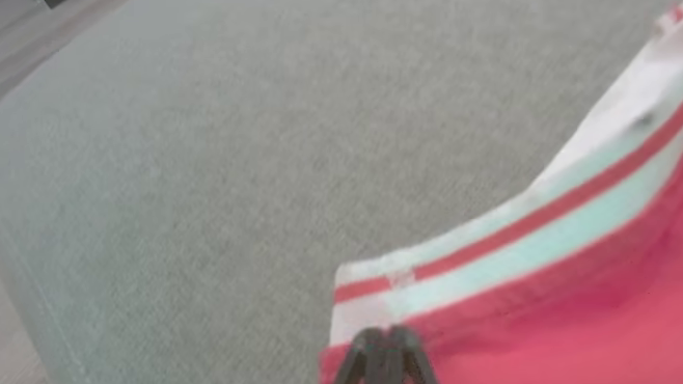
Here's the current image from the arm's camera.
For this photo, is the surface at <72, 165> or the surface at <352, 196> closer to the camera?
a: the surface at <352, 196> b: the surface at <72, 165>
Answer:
a: the surface at <352, 196>
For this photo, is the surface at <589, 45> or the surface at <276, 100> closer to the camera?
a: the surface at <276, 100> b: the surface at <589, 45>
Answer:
b: the surface at <589, 45>
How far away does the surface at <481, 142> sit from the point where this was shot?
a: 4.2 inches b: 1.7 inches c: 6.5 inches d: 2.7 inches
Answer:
c: 6.5 inches
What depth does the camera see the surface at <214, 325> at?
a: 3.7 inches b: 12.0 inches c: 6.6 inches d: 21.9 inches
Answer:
c: 6.6 inches
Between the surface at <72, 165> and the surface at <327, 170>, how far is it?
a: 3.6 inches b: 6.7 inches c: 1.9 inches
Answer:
b: 6.7 inches
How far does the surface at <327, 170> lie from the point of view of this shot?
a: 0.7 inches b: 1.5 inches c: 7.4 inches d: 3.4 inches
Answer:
c: 7.4 inches
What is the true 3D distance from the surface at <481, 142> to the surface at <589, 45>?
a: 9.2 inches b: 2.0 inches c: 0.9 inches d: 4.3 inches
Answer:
b: 2.0 inches
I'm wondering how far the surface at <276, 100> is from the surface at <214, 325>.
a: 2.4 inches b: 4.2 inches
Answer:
b: 4.2 inches
